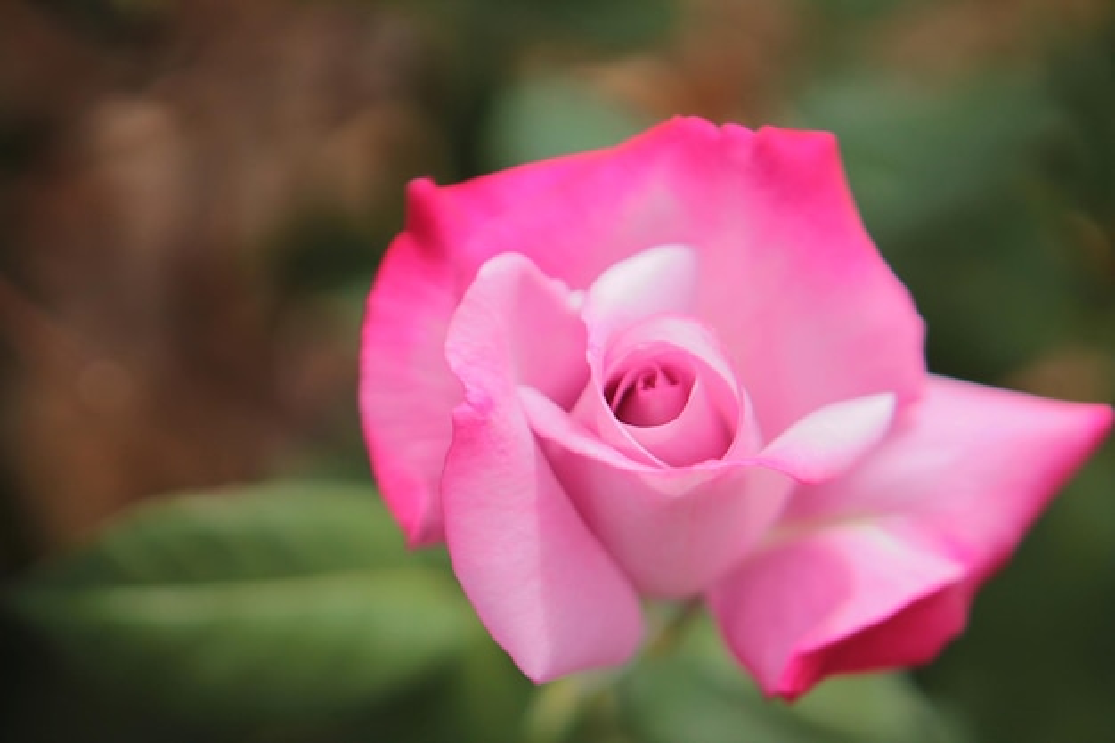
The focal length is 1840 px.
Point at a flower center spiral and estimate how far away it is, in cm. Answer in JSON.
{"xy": [651, 394], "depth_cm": 23.7}
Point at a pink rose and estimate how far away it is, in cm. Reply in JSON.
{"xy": [691, 408], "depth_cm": 23.5}
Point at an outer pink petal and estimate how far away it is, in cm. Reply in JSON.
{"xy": [524, 492], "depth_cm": 23.0}
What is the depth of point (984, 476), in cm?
25.7
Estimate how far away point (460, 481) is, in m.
0.225
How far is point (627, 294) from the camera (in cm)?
24.0
